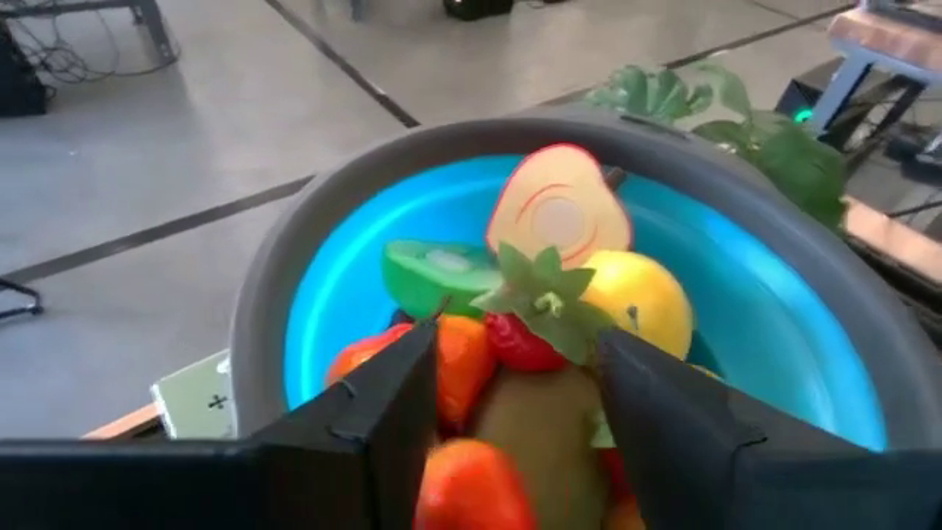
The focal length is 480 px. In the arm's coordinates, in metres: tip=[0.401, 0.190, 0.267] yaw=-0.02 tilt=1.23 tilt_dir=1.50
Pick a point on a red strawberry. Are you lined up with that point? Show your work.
Red strawberry: pixel (514, 339)
Spot straight below the gripper: (488, 446)
Gap right in the image ≈ 0.005 m
Gap up in the image ≈ 0.025 m
Image right, in the arm's axes = (cos(yaw), sin(yaw)) = (cos(-0.02), sin(-0.02)) = (1.000, -0.020)
Image up, in the arm's axes = (-sin(yaw), cos(yaw)) = (0.020, 1.000)
Move = gap right × image right + gap up × image up = 0.005 × (1.000, -0.020) + 0.025 × (0.020, 1.000) = (0.005, 0.025) m
New position = tip + move = (0.401, 0.190) + (0.005, 0.025) = (0.406, 0.215) m
Length of the move = √(0.005² + 0.025²) = 0.025 m
Lined up (within 0.02 m)? 0.025 ≥ 0.02, so no
